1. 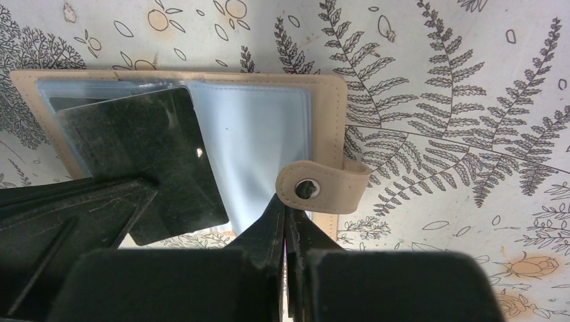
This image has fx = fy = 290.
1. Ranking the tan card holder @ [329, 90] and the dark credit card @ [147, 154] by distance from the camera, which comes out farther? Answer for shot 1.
The dark credit card is further away.
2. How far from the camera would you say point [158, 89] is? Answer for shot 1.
That's 12.5 centimeters.
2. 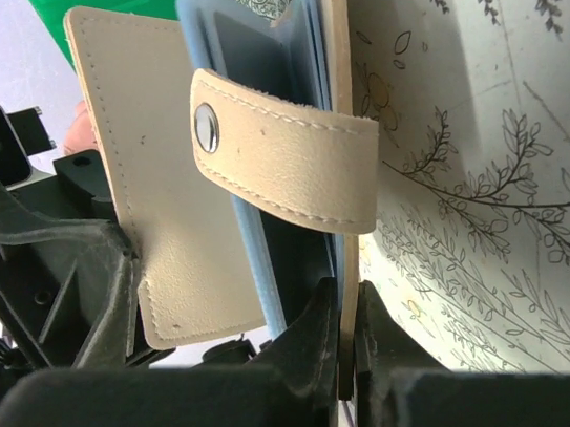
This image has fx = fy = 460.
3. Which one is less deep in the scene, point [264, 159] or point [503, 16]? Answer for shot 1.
That's point [503, 16].
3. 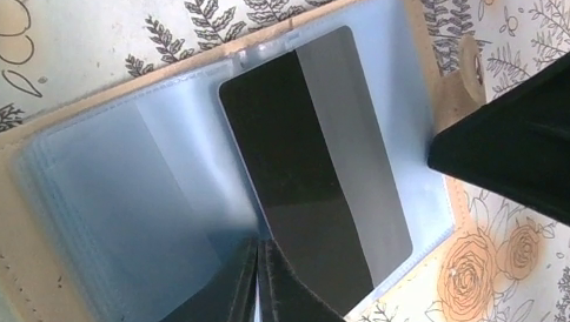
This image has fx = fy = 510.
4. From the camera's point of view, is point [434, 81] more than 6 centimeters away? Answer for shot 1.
yes
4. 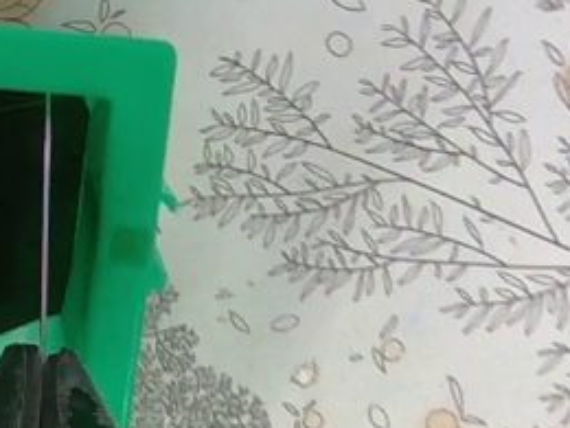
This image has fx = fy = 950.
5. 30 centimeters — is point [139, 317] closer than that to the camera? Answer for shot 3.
yes
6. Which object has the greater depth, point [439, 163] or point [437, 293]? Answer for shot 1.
Point [439, 163], I'd say.
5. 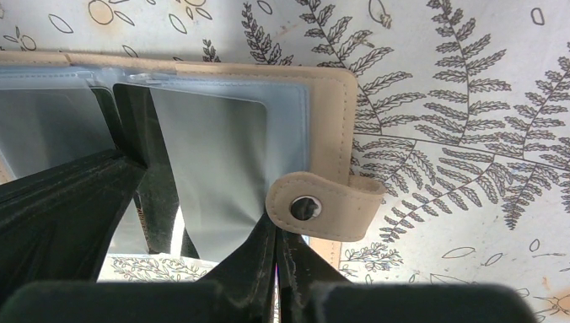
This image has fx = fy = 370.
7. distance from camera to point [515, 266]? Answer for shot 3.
Estimated at 23.7 centimeters.
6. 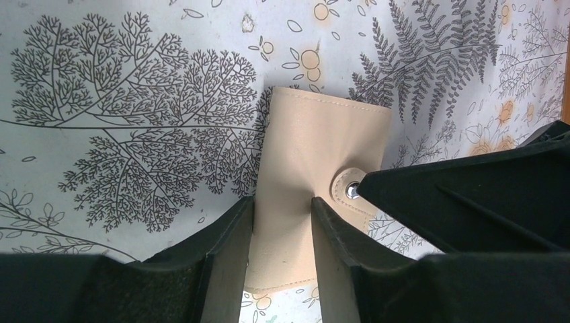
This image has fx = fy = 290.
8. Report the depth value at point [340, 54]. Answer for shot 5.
11.0 centimeters, roughly.
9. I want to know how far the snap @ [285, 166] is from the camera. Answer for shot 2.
Close to 8.8 centimeters.
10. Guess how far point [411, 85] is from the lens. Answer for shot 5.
Approximately 11.1 centimeters.
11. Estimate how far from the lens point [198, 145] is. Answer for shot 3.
Estimated at 14.0 centimeters.
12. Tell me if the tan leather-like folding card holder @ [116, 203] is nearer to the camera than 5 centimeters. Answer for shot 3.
no
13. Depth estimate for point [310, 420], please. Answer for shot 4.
26.5 centimeters.
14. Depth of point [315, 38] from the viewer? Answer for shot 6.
Roughly 14.8 centimeters from the viewpoint.
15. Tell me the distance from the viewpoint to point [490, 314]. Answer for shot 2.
Around 11.9 centimeters.
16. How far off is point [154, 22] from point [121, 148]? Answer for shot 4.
I'd say 8.3 centimeters.
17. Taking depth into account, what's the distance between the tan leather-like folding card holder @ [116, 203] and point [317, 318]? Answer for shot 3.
Looks like 6.5 centimeters.
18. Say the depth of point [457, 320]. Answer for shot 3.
Looks like 21.5 centimeters.
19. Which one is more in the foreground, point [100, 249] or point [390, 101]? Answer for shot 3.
Point [100, 249] is closest.
